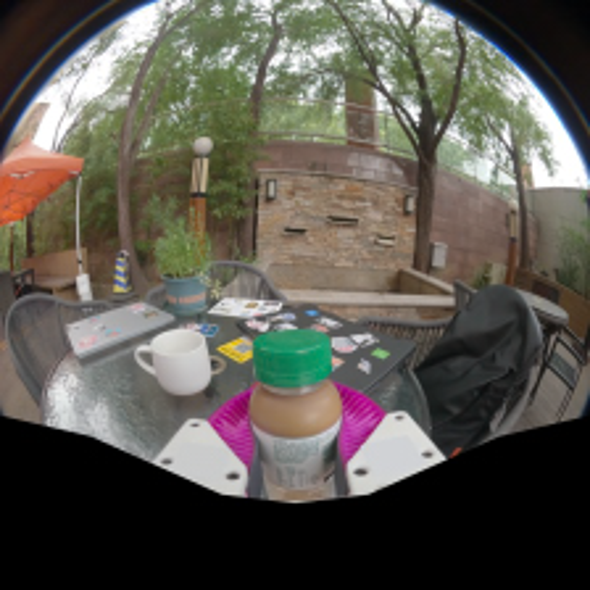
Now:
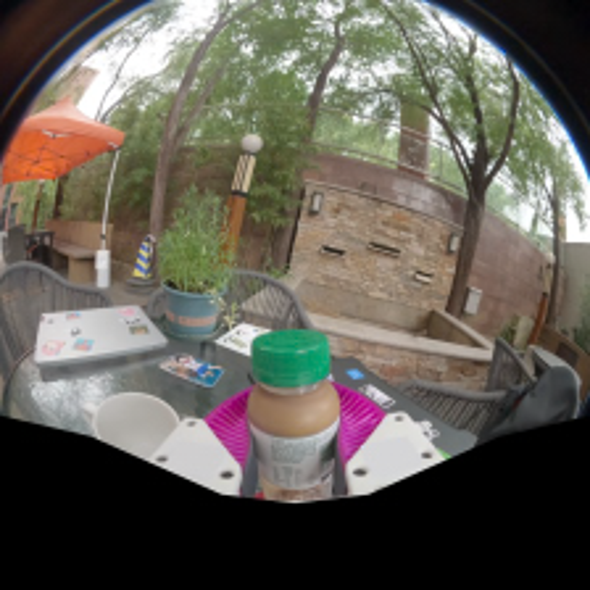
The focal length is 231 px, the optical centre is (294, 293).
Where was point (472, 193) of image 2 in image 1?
[422, 155]
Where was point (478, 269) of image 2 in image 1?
[439, 225]
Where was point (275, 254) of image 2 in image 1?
[241, 244]
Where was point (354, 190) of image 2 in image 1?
[305, 172]
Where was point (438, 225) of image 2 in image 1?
[391, 189]
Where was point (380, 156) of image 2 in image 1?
[328, 135]
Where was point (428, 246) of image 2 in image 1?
[384, 211]
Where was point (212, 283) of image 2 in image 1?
[198, 268]
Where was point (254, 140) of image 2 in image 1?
[204, 143]
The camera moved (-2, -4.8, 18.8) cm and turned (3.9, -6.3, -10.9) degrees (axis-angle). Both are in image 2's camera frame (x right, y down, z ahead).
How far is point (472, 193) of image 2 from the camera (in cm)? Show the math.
Match in image 1: (422, 155)
Lens distortion: too large to triangulate
Depth by eye ≈ 247.2 cm
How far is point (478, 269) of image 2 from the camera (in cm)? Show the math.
Match in image 1: (439, 225)
Lens distortion: too large to triangulate
Depth by eye ≈ 307.1 cm
